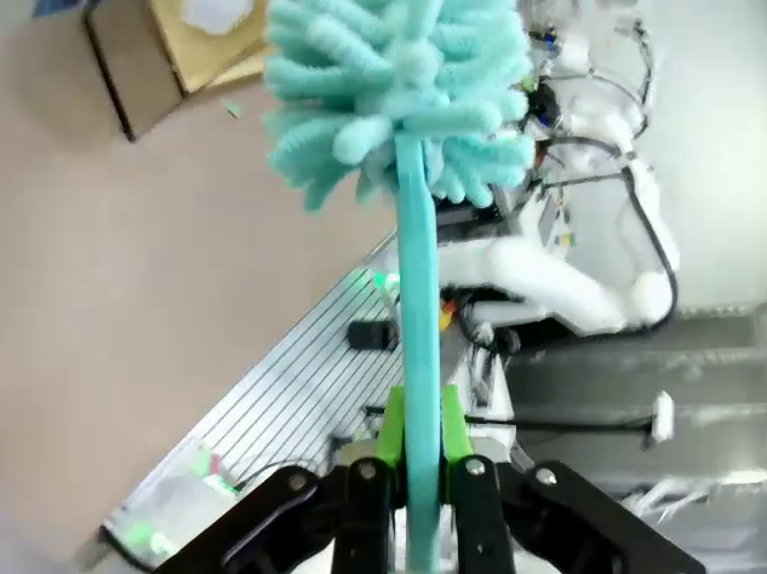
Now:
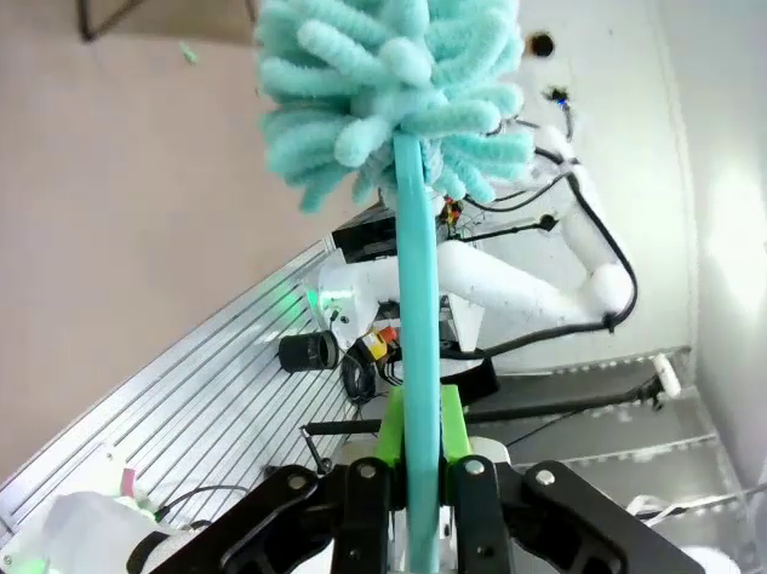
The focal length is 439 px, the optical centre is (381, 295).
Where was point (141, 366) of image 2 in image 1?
[221, 395]
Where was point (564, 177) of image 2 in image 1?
[620, 171]
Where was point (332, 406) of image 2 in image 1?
[395, 374]
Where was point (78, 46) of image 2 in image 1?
[127, 146]
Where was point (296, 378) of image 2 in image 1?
[361, 357]
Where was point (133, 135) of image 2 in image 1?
[194, 209]
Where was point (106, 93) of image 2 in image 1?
[162, 181]
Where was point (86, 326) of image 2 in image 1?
[177, 377]
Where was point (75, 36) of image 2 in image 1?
[124, 140]
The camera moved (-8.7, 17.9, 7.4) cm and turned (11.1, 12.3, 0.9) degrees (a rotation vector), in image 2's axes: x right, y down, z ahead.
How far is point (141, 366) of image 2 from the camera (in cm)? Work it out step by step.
Same point in image 1: (221, 395)
Lens distortion: too large to triangulate
Estimated depth: about 41.7 cm
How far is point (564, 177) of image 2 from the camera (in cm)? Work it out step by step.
Same point in image 1: (620, 171)
Lens distortion: too large to triangulate
Estimated depth: about 97.4 cm
